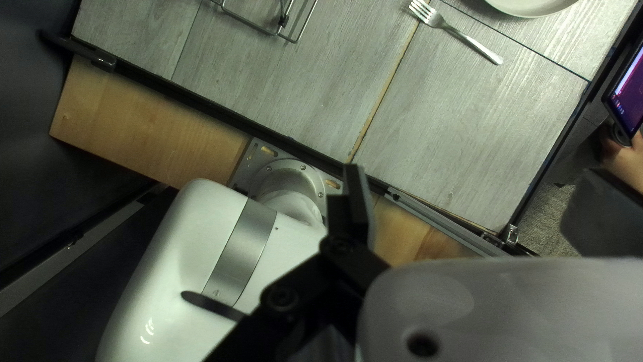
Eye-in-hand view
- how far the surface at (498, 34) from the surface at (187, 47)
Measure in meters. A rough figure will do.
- Close to 0.49 m.
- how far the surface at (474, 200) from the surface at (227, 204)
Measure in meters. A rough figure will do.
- Close to 0.48 m.
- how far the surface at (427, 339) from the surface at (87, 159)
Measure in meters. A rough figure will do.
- Close to 0.78 m.
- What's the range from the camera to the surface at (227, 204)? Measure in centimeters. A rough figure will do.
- Roughly 32 cm from the viewpoint.
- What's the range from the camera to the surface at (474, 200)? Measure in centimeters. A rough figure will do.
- The camera is 64 cm from the surface at (474, 200).
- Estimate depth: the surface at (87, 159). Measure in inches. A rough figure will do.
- Looks like 27 in.
